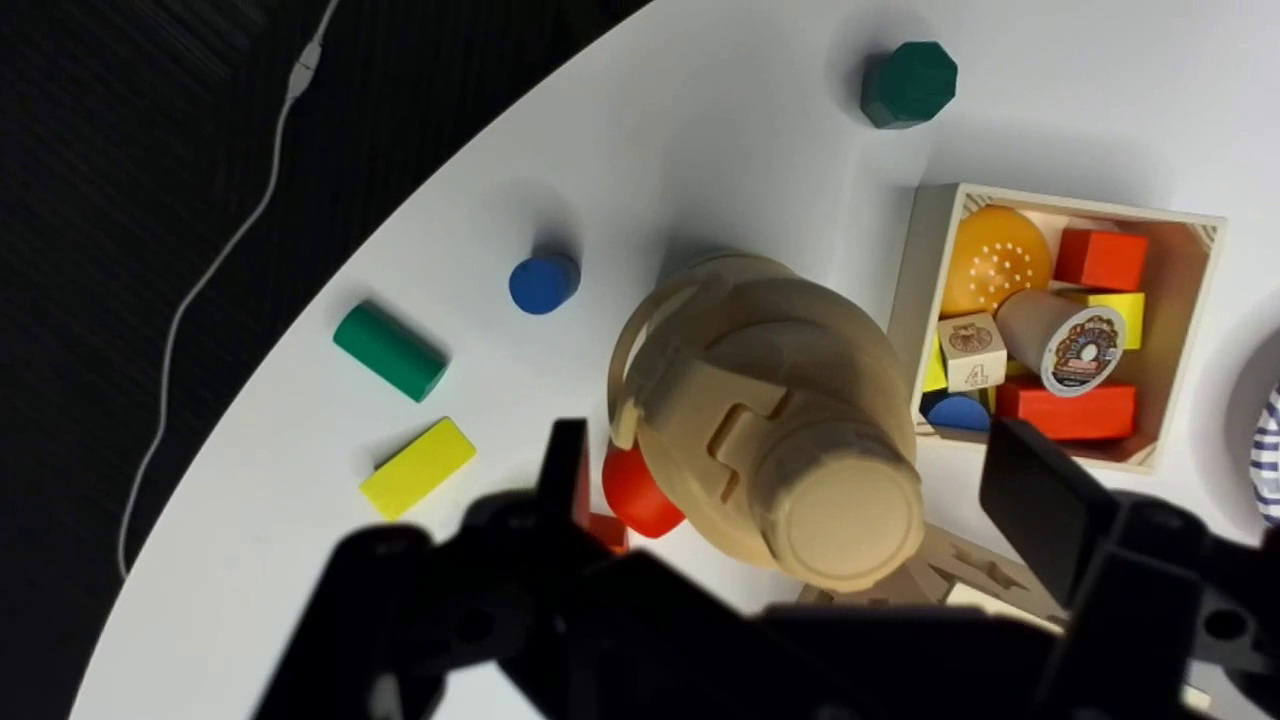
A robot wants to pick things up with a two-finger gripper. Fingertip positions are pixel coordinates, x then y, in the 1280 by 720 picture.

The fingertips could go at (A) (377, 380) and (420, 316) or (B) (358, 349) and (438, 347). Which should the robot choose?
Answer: A

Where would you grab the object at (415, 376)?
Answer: [[333, 318], [462, 383]]

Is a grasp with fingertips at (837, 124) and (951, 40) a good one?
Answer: Yes

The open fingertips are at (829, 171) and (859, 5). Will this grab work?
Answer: No

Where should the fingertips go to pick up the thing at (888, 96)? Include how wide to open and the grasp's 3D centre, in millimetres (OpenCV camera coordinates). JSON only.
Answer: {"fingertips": [[875, 38], [922, 143]], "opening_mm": 61, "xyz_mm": [135, -144, 391]}

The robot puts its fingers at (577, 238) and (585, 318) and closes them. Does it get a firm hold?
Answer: No

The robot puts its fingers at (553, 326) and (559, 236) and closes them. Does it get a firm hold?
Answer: Yes

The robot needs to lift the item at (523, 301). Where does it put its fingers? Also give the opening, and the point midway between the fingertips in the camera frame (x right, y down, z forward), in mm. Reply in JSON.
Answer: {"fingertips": [[542, 240], [550, 320]], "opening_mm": 43, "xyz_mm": [-54, -44, 394]}

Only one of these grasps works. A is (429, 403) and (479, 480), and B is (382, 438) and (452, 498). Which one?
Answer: B

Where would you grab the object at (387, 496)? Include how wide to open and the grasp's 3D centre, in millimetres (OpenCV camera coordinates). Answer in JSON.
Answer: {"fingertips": [[395, 430], [450, 496]], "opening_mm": 52, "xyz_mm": [-135, 62, 444]}

